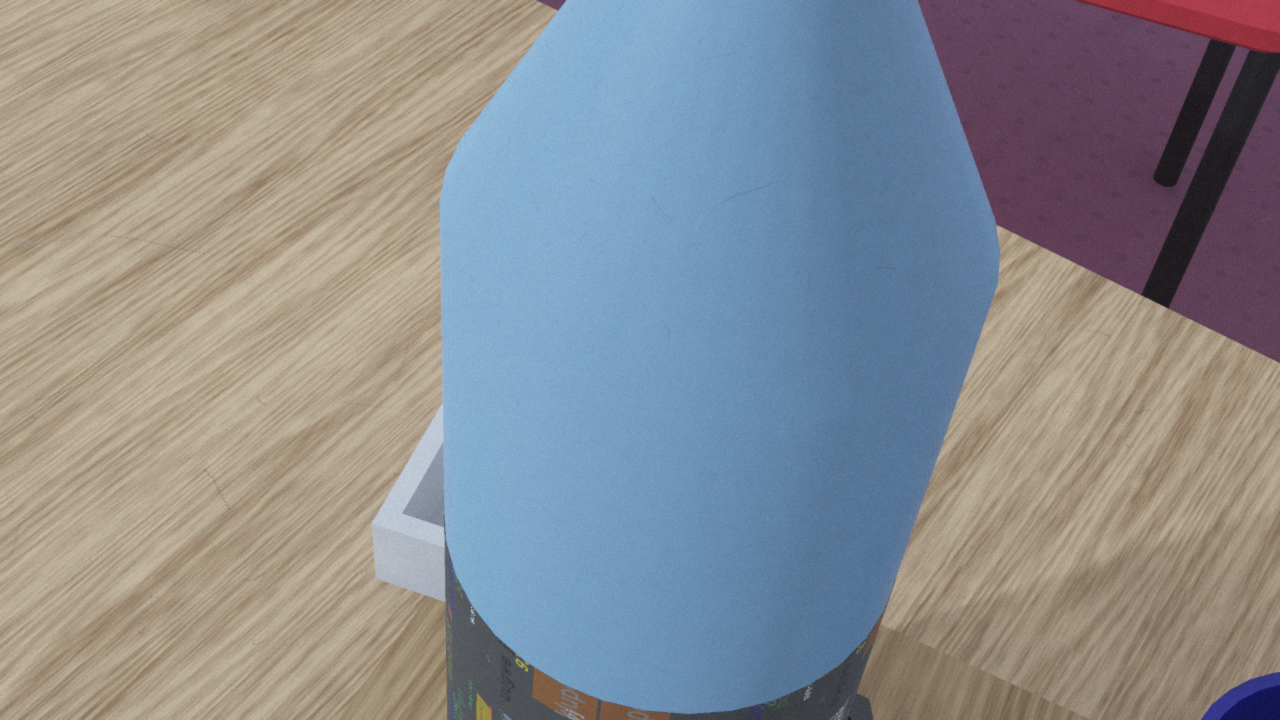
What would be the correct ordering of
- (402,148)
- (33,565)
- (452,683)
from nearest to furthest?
(452,683) < (33,565) < (402,148)

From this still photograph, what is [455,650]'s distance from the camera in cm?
30.6

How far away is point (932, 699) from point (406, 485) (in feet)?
0.55

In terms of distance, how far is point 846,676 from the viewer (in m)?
0.29

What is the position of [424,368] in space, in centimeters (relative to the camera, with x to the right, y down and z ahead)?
(-7.3, 0.3, 53.1)

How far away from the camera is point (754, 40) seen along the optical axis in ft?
0.65

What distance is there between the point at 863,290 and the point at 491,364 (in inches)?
2.21

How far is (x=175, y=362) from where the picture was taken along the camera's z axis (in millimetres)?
523

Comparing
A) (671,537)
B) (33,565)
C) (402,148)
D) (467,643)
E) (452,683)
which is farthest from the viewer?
(402,148)

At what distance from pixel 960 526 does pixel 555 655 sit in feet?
0.86

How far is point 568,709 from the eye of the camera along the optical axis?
0.912 ft

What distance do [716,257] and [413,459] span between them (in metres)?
0.28

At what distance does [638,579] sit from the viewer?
24.4 cm

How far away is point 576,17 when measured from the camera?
0.21 m

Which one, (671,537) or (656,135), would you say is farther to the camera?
(671,537)

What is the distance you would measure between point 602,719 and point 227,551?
0.755 ft

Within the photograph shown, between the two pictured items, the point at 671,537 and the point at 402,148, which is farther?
the point at 402,148

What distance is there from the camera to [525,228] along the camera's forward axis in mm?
219

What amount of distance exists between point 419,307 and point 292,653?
14.5 centimetres

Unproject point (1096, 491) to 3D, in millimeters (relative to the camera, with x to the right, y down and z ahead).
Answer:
(152, 44, 518)

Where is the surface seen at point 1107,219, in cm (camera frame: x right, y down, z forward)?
(53.2, -16.0, 177.1)

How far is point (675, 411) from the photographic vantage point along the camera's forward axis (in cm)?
21.4
